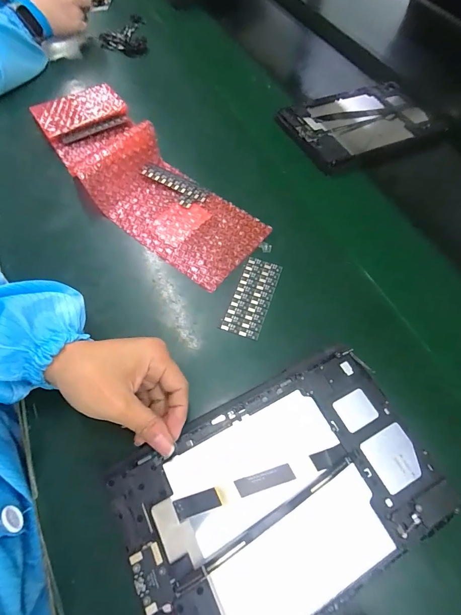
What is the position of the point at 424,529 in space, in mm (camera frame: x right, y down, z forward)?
(145, 166, 243)

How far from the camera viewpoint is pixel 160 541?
0.237 metres

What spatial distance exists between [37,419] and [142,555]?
149mm

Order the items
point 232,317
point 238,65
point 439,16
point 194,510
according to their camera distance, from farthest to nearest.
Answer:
1. point 439,16
2. point 238,65
3. point 232,317
4. point 194,510

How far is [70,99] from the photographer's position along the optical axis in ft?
1.537

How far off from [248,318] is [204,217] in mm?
146

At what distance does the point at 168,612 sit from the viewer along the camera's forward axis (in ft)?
0.720

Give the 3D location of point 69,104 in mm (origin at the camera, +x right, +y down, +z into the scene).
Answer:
(-230, -290, 464)

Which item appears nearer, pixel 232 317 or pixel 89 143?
pixel 232 317

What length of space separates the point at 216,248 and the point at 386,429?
25.2cm

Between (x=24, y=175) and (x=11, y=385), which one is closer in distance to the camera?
(x=11, y=385)

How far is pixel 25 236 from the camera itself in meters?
0.395

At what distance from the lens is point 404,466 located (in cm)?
26.3

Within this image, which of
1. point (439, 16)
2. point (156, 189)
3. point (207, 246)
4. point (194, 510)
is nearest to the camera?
point (194, 510)

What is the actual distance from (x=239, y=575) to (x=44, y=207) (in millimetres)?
442

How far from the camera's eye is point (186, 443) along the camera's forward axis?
0.885 feet

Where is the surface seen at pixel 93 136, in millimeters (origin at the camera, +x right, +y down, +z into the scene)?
(-194, -242, 461)

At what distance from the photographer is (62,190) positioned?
16.54 inches

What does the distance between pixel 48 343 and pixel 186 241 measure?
20.1 centimetres

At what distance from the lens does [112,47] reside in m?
0.583

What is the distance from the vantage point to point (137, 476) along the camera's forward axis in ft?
0.838

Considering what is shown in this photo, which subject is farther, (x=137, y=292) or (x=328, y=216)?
(x=328, y=216)

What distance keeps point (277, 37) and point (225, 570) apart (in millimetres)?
851
